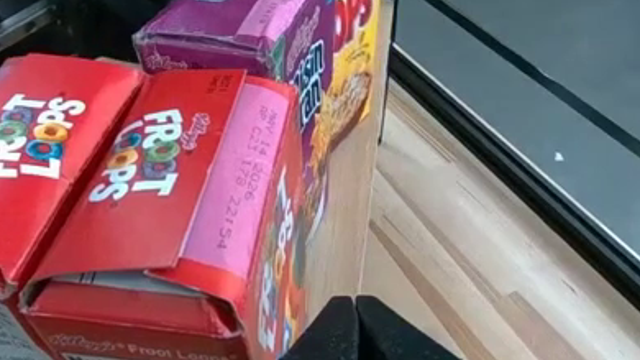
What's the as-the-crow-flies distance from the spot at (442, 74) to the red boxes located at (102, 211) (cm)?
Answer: Approximately 228.4 centimetres.
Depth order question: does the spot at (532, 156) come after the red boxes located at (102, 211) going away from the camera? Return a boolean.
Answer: True
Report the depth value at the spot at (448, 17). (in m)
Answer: Close to 2.631 metres.
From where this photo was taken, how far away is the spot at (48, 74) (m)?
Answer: Estimated at 0.133 metres.
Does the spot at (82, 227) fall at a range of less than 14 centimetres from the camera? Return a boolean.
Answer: True
